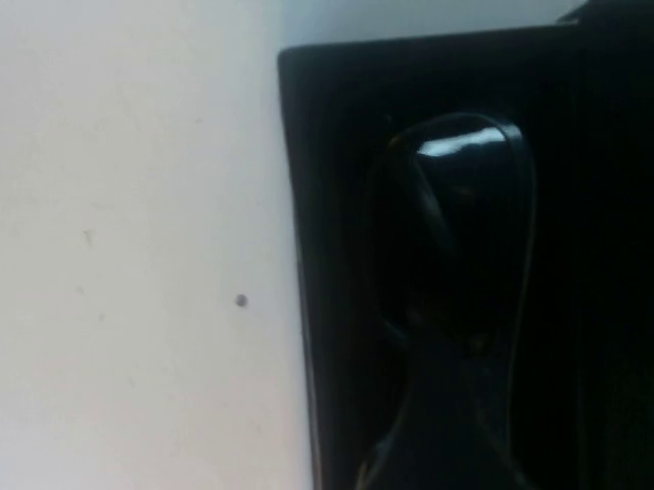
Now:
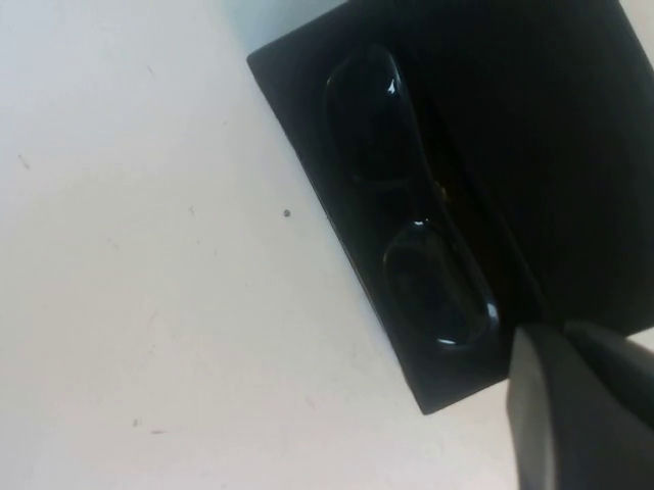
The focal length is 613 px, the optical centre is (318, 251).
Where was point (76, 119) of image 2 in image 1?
out of view
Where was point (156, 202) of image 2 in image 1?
[22, 170]
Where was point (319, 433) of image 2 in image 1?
out of view
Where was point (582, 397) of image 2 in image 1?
on the gripper
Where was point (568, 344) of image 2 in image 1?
on the gripper
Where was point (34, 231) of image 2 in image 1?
out of view
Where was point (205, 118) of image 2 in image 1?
[157, 65]
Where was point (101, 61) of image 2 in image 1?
out of view
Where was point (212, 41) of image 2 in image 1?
out of view
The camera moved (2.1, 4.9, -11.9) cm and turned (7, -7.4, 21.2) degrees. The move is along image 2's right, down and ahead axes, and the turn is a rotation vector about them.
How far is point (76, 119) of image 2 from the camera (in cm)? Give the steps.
In image 1: out of view, so can't triangulate
Estimated depth ≈ 30.0 cm
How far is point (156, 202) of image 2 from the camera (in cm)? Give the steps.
In image 1: (22, 170)
Lens distortion: small
Corrected for the turn = (22, 170) rotated by (-7, 7.4, -21.2) degrees = (117, 339)
Shift in y = 339 - 202 = 137 px
Pixels from centre = 339 - 251 = 88 px
Depth = (focal length × move down - pixels from centre × move ahead) / shift = (613 × 4.9 - 88 × (-11.9)) / 137 = (3003.7 - (-1047.2)) / 137 = 4050.9 / 137 = 29.6 cm
